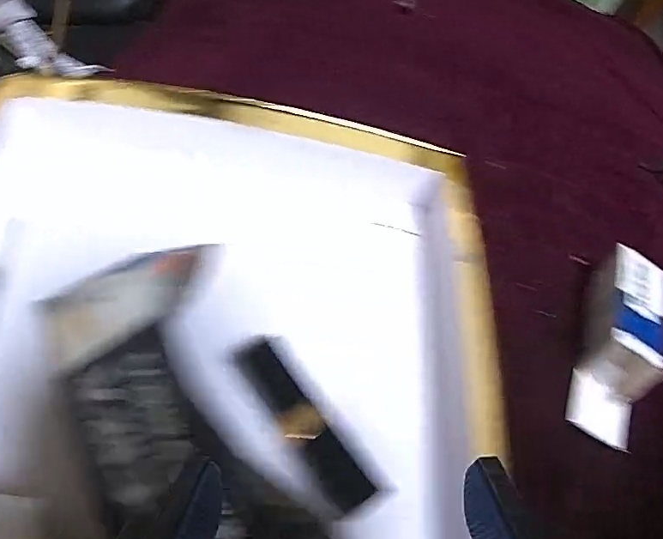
From the camera's viewpoint, the farther of point (662, 523) and point (522, 211) is point (522, 211).
Point (624, 257) is at a depth of 27cm.
Point (662, 523) and point (112, 97) are 35cm apart.
Relative to the camera, point (608, 3) sits at a depth of 123cm.
The image puts point (112, 97) at a depth of 22cm.
From the look of it, point (308, 136) is 24cm from the camera.
From the lens, point (384, 97) is about 35cm away.
